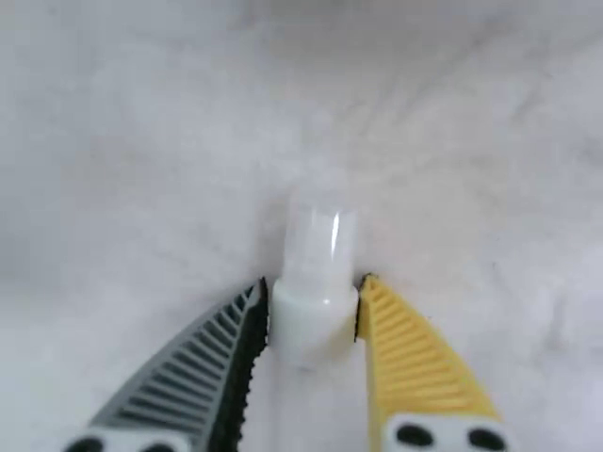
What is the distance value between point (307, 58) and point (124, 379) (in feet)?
0.355

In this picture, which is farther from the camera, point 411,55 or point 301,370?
point 301,370

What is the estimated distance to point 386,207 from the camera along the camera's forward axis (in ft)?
0.393

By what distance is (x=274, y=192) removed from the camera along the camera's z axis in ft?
0.384

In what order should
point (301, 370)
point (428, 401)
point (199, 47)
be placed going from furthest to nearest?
point (301, 370)
point (199, 47)
point (428, 401)

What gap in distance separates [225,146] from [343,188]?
34 millimetres

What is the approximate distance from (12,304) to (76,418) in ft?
0.136

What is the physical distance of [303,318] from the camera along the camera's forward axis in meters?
0.108

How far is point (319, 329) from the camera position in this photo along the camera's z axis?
10.9cm

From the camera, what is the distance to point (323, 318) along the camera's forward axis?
0.108 m

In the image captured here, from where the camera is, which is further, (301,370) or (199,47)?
(301,370)

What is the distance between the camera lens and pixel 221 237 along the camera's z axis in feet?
0.393

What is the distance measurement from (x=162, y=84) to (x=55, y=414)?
0.107 meters

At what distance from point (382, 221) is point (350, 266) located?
0.017 m

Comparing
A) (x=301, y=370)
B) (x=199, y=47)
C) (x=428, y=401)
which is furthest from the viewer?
(x=301, y=370)

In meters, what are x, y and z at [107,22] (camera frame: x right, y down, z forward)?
(-0.047, -0.050, 0.104)

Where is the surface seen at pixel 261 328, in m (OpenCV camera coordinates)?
(-0.011, 0.027, 0.112)

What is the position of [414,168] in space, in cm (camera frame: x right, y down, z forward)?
(3.1, -1.6, 11.7)

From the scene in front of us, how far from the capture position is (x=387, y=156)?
0.380ft

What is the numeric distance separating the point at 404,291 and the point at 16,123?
0.115m

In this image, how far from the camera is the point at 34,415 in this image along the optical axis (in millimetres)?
133

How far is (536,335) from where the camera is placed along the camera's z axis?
0.439 feet

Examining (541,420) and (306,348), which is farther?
(541,420)
